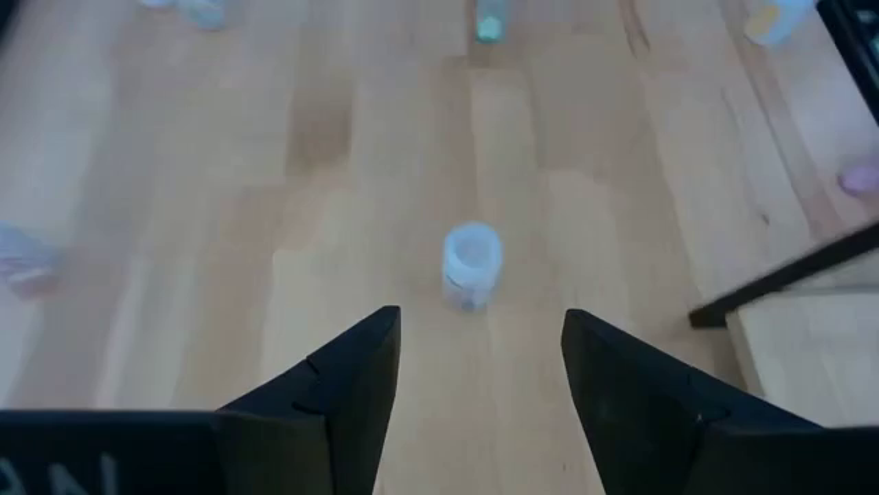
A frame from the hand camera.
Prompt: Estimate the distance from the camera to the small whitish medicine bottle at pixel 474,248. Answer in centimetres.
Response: The depth is 24.0 centimeters.

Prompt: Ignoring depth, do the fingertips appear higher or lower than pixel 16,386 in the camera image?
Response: In the camera image, the fingertips appear higher than pixel 16,386.

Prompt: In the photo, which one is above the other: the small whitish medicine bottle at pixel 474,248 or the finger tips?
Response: In the photo, the small whitish medicine bottle at pixel 474,248 is above the finger tips.

